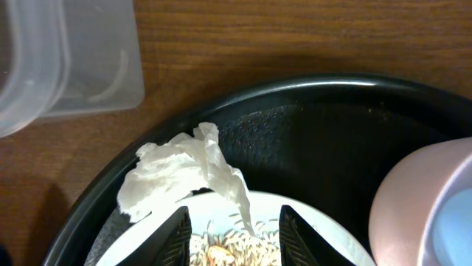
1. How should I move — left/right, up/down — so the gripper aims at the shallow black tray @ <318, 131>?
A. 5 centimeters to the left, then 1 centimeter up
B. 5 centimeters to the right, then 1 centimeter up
B
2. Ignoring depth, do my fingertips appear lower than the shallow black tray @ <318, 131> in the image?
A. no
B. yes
B
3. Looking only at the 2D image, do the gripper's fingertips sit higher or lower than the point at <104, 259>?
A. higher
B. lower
A
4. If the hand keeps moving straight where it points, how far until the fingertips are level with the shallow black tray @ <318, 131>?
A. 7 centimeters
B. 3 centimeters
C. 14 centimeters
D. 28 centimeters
A
